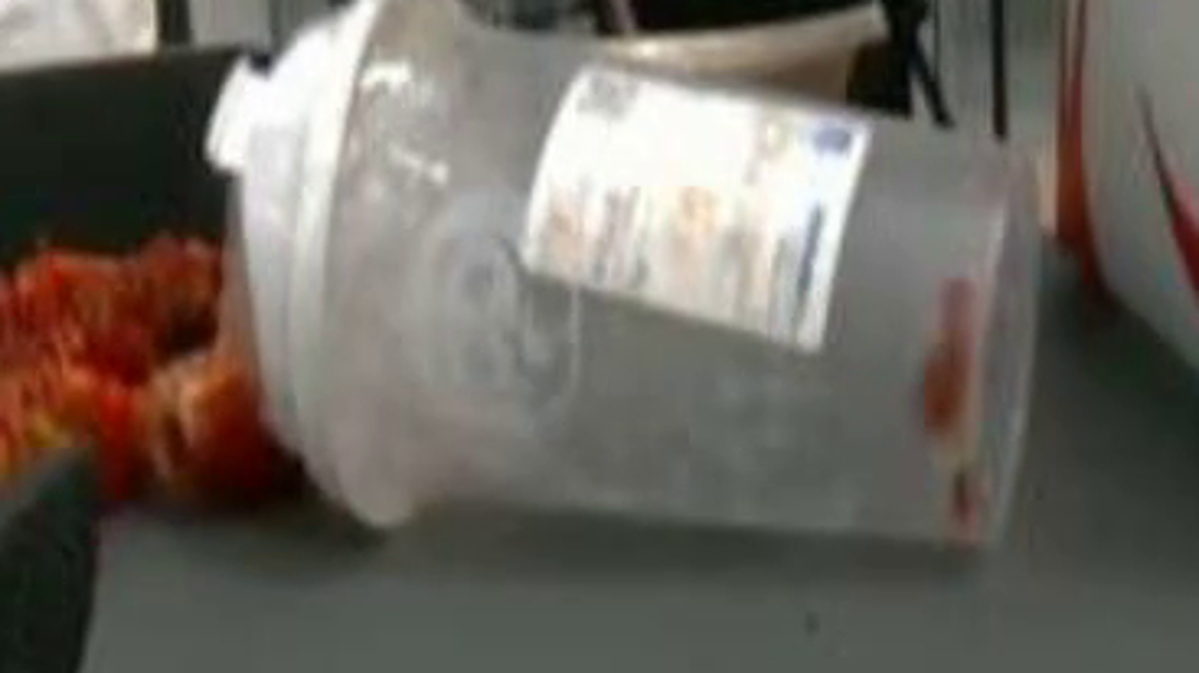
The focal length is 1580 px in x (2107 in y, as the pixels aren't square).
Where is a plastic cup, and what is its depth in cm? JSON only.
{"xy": [550, 279], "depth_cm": 30.2}
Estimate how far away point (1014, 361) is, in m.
0.298
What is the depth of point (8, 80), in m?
0.761
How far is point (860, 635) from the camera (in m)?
0.271
